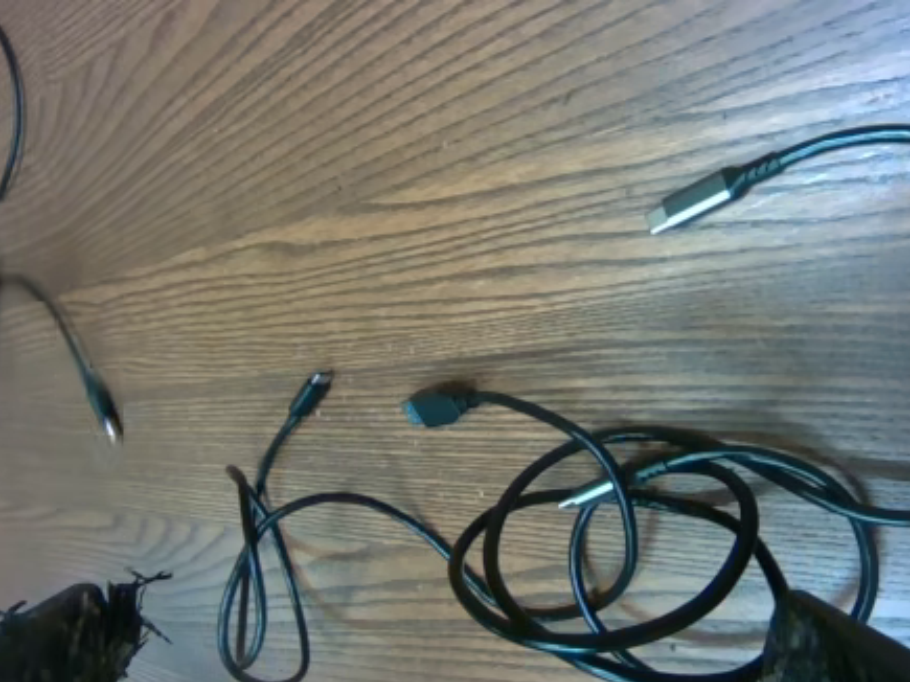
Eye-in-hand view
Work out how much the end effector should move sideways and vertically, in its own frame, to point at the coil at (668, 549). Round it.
right 3 in and down 4 in
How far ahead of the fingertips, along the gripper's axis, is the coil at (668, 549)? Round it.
5 in
